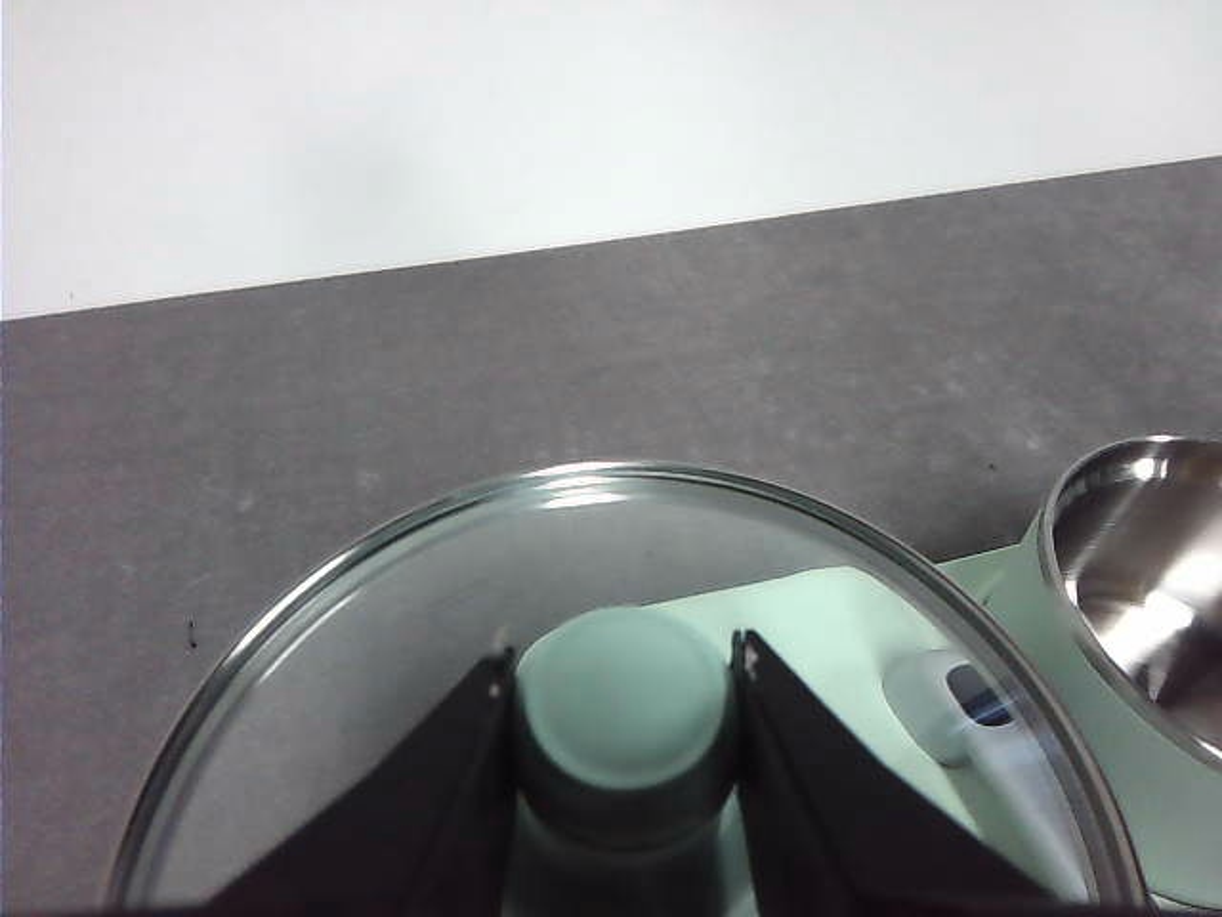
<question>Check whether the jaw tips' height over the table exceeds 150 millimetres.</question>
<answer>yes</answer>
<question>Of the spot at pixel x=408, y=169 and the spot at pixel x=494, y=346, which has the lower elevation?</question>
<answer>the spot at pixel x=494, y=346</answer>
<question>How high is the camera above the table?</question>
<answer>around 380 millimetres</answer>
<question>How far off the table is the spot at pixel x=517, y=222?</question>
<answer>around 24 millimetres</answer>
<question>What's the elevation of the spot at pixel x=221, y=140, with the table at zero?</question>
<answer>around 105 millimetres</answer>
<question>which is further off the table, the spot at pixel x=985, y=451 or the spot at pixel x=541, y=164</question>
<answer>the spot at pixel x=541, y=164</answer>
